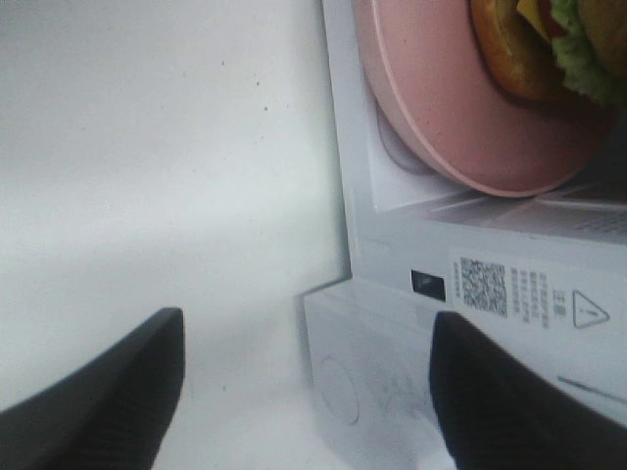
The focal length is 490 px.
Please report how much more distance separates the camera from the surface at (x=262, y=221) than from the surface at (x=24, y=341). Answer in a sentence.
The gap is 5 centimetres.
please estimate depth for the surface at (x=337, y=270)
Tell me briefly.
Estimated at 29 centimetres.
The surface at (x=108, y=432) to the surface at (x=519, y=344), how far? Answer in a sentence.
My estimate is 16 centimetres.
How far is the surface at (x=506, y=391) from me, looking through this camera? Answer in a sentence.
Its depth is about 9 centimetres.
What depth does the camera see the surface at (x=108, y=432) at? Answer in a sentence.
It's roughly 7 centimetres from the lens.
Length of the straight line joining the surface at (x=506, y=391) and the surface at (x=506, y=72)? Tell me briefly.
22 centimetres or so.
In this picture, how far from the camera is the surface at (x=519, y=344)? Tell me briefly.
Looks like 18 centimetres.
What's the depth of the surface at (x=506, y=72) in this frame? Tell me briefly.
26 centimetres from the camera.
